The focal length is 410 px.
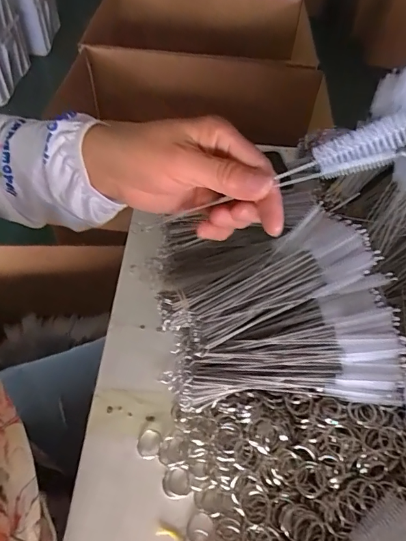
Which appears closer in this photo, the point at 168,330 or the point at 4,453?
the point at 4,453

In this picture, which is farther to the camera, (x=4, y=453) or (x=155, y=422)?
(x=155, y=422)

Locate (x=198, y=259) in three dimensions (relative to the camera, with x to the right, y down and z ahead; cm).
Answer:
(-0.6, -1.4, 50.3)

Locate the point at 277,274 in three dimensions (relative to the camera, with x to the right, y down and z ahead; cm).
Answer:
(7.9, 0.4, 43.0)

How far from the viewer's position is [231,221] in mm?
263

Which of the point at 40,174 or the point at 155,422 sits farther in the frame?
the point at 155,422

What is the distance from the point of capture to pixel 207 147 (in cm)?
24.9

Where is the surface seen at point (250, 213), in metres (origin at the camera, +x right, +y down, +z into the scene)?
(0.029, -0.035, 0.249)

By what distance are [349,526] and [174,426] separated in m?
0.169

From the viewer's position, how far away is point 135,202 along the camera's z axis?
0.282 metres

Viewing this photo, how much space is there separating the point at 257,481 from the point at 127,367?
0.169m

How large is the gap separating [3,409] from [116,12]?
135.8 centimetres

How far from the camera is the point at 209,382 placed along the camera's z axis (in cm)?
39.2

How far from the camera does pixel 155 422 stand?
0.408 metres

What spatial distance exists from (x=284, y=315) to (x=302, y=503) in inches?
6.39

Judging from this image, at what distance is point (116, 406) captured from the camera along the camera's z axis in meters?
0.415

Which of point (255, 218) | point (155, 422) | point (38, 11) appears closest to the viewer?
point (255, 218)

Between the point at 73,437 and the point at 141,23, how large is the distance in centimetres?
121.8

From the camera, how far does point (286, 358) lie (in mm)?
390

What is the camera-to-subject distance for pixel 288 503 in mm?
351

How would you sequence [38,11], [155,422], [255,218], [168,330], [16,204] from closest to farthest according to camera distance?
1. [255,218]
2. [16,204]
3. [155,422]
4. [168,330]
5. [38,11]

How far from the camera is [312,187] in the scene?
55.3cm
